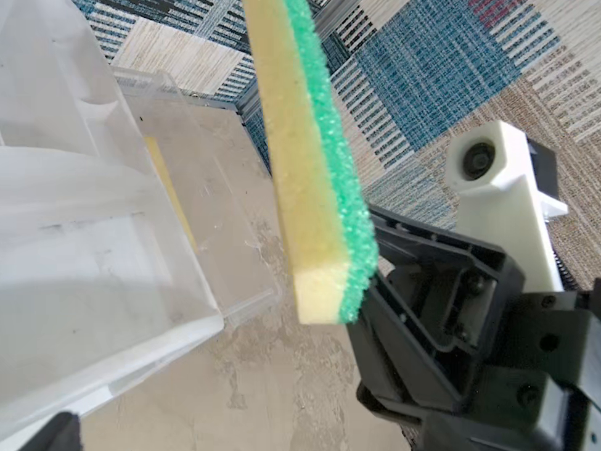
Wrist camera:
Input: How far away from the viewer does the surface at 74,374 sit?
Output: 173 millimeters.
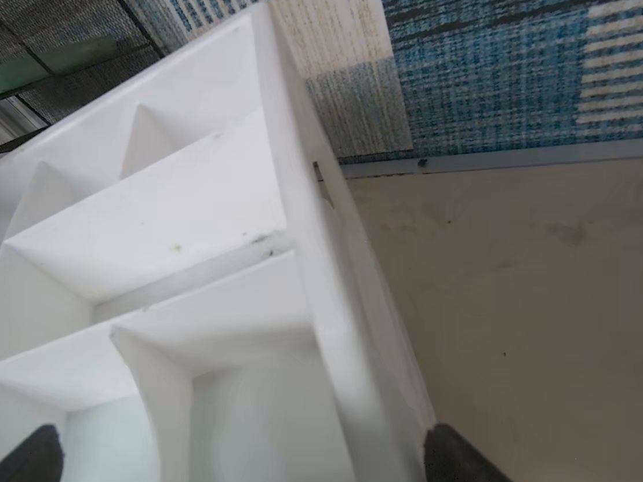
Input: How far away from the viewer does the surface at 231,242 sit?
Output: 188 millimeters.
